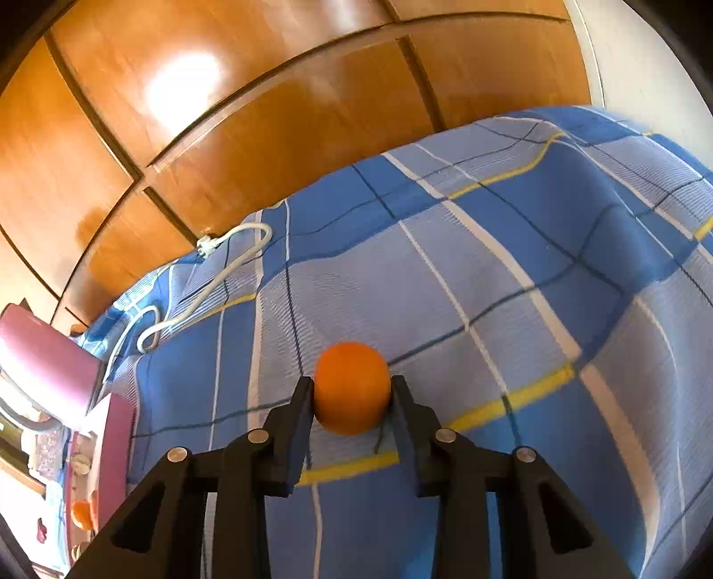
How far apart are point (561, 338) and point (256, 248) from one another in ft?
0.844

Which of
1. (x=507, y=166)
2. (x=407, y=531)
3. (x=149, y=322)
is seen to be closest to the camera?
(x=407, y=531)

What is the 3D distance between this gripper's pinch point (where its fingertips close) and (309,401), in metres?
0.030

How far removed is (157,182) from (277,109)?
0.639ft

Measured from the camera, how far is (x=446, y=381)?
0.115 metres

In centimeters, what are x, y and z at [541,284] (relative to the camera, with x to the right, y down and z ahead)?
(10.0, -1.4, 11.9)

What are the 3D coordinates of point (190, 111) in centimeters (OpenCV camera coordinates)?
(-19.9, -24.7, 22.7)

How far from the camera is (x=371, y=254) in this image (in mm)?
190

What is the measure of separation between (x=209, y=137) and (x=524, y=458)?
40.4 centimetres

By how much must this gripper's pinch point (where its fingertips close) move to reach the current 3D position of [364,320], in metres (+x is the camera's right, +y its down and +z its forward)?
(0.006, -0.030, 0.028)

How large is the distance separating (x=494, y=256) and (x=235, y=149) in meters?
0.321

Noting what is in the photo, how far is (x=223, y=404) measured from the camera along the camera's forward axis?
165 millimetres

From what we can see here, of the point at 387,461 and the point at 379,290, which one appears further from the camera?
the point at 379,290

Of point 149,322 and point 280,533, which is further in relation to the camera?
point 149,322

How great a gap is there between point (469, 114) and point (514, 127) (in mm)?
96

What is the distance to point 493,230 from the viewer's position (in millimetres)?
156

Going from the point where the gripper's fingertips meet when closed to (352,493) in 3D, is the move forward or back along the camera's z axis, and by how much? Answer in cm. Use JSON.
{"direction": "back", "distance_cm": 3.0}

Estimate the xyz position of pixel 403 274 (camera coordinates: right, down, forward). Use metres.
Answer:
(0.033, -0.022, 0.167)

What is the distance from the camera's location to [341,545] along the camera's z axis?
0.277 ft

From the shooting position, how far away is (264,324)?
19.4 cm

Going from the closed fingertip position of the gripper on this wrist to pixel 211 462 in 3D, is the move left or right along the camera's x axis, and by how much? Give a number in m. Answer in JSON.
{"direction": "left", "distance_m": 0.043}

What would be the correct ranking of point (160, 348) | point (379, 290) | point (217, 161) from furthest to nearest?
point (217, 161), point (160, 348), point (379, 290)

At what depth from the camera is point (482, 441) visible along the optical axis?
3.60 inches

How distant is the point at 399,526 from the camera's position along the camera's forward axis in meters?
0.083

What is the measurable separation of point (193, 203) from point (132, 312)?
233 millimetres

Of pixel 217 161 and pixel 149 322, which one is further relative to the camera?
pixel 149 322

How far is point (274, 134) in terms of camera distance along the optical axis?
28.1 cm
